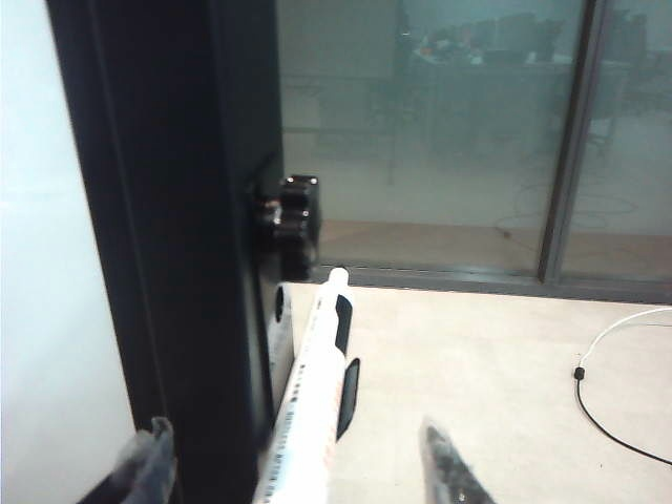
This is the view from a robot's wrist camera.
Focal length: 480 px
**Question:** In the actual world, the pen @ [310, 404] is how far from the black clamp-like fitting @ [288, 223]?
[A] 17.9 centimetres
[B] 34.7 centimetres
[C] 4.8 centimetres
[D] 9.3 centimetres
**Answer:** [C] 4.8 centimetres

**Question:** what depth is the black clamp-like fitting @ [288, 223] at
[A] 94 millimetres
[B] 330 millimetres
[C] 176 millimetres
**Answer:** [A] 94 millimetres

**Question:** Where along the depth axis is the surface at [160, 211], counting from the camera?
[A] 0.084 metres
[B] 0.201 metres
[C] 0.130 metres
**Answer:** [A] 0.084 metres

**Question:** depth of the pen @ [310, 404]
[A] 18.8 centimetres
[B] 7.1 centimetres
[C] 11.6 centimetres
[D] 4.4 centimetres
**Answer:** [C] 11.6 centimetres

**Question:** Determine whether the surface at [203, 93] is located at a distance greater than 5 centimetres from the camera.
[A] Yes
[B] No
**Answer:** [A] Yes

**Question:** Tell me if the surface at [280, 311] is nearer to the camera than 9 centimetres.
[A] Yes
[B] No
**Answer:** [B] No

